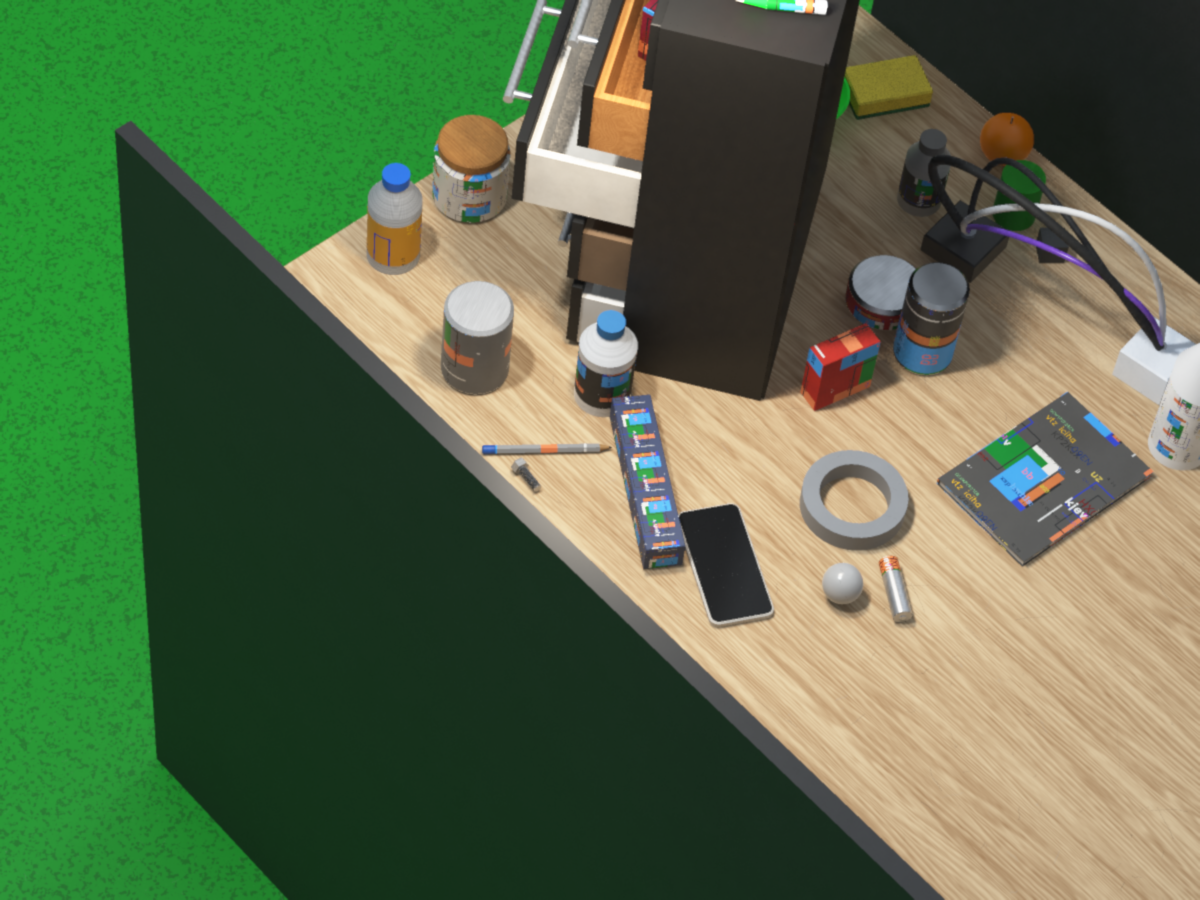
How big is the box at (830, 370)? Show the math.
True size ≈ 9.0 cm
Opposite edges: (802, 383), (878, 349)
Size in pixels = sqrt((878 - 802)^2 + (383 - 349)^2) = 83 px
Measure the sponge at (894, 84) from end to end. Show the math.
True size ≈ 9.4 cm
Opposite edges: (850, 93), (927, 79)
Size in pixels = sqrt((927 - 850)^2 + (93 - 79)^2) = 78 px
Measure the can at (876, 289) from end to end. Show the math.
True size ≈ 6.3 cm
Opposite edges: (848, 281), (903, 298)
Size in pixels = sqrt((903 - 848)^2 + (298 - 281)^2) = 58 px
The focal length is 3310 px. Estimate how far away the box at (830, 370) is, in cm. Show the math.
Distance from the camera = focal length * true size / size in pixels = 3310 * 9.0 / 83 = 358.9 cm
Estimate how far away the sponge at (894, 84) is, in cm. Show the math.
Distance from the camera = focal length * true size / size in pixels = 3310 * 9.4 / 78 = 398.9 cm
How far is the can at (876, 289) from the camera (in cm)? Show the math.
Distance from the camera = focal length * true size / size in pixels = 3310 * 6.3 / 58 = 359.5 cm
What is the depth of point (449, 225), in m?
3.688
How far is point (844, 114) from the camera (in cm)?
382.8
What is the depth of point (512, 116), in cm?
493.0
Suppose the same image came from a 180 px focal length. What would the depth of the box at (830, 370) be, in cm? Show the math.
Distance from the camera = focal length * true size / size in pixels = 180 * 9.0 / 83 = 19.5 cm
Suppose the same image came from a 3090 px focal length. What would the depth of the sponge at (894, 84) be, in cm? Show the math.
Distance from the camera = focal length * true size / size in pixels = 3090 * 9.4 / 78 = 372.4 cm
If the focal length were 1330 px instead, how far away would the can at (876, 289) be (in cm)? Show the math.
Distance from the camera = focal length * true size / size in pixels = 1330 * 6.3 / 58 = 144.5 cm
